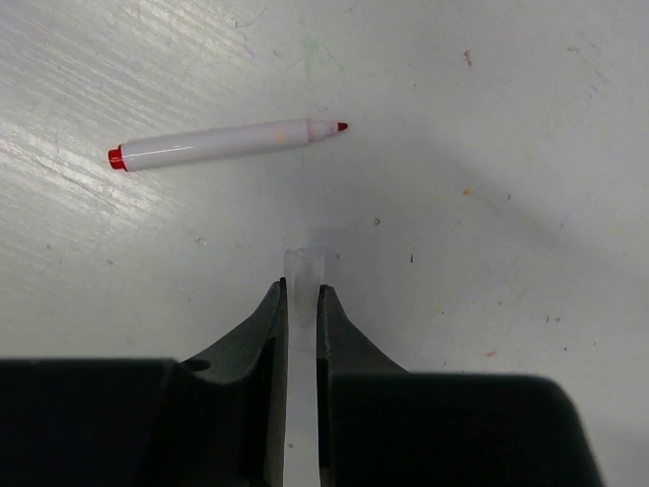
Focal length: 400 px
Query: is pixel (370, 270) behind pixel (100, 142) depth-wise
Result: Yes.
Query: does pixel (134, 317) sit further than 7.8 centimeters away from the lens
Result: Yes.
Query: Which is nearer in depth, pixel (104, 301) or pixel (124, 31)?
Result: Pixel (124, 31).
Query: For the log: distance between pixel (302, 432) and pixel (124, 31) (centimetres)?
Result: Approx. 19.3 centimeters.
